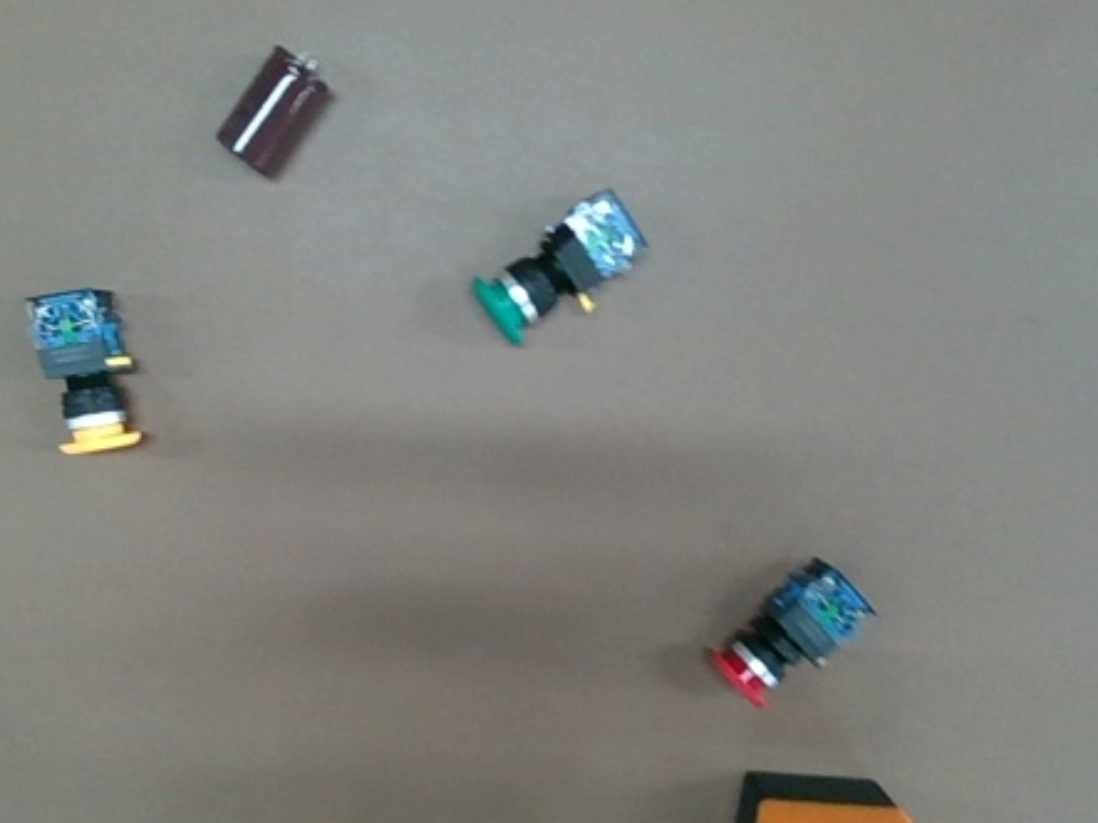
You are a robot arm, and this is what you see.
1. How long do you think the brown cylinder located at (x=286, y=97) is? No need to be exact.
Roughly 53 mm.
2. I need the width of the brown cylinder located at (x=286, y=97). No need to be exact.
Roughly 32 mm.
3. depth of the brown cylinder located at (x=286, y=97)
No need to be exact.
Roughly 435 mm.
